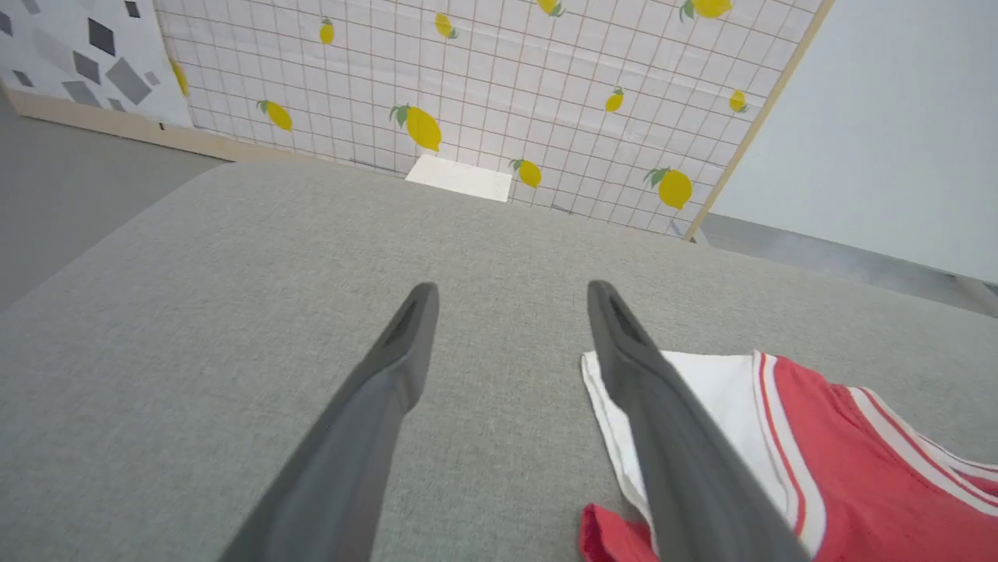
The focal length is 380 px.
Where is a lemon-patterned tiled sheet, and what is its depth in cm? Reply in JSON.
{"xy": [594, 96], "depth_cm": 76.5}
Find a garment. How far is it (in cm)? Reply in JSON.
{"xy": [878, 498], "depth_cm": 19.6}
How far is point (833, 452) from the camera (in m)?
0.218
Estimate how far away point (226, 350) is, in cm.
21.5
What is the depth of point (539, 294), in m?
0.289
